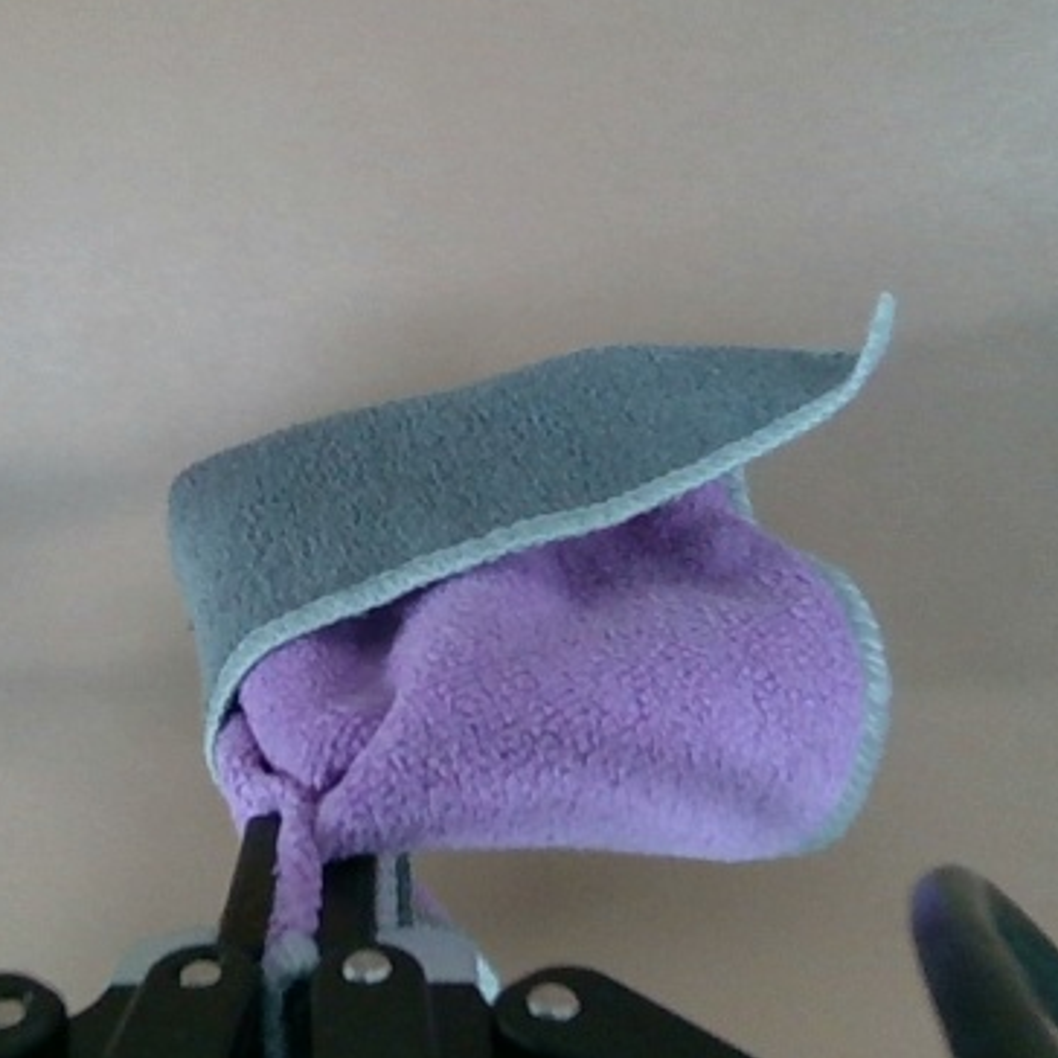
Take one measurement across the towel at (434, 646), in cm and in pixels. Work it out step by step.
True size: about 9.1 cm
Edge pixels: (207, 685), (843, 576)
Size in the image = sqrt((843 - 207)^2 + (685 - 576)^2) = 645 px
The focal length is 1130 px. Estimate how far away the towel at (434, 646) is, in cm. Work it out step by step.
Depth = focal length * true size / size in the image = 1130 * 9.1 / 645 = 15.9 cm
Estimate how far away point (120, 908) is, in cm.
55.8
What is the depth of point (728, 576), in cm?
16.2
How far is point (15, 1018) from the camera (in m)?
0.108
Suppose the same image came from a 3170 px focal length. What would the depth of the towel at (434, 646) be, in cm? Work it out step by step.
Depth = focal length * true size / size in the image = 3170 * 9.1 / 645 = 44.7 cm
